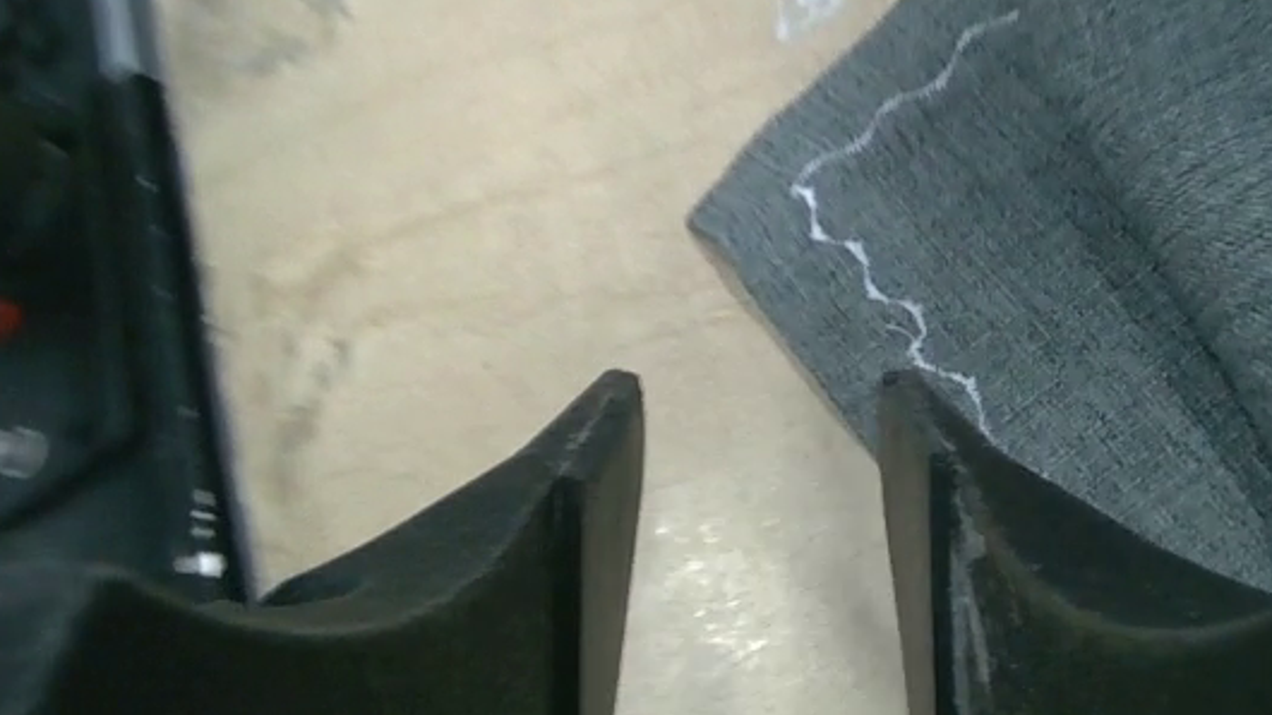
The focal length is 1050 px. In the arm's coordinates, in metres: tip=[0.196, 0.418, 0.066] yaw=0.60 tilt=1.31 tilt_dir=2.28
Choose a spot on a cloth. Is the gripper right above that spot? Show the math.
Cloth: pixel (1270, 176)
Spot straight below the gripper: (877, 470)
Error right in the picture ≈ 0.074 m
Error up in the picture ≈ 0.032 m
Picture right, in the arm's axes = (cos(yaw), sin(yaw)) = (cos(0.60), sin(0.60)) = (0.825, 0.565)
Picture up, in the arm's axes = (-sin(yaw), cos(yaw)) = (-0.565, 0.825)
Move = error right × picture right + error up × picture up = 0.074 × (0.825, 0.565) + 0.032 × (-0.565, 0.825) = (0.043, 0.068) m
Target = tip + move = (0.196, 0.418) + (0.043, 0.068) = (0.239, 0.486) m
Distance to move = √(0.043² + 0.068²) = 0.080 m
Lined up (within 0.02 m)? 0.080 ≥ 0.02, so no
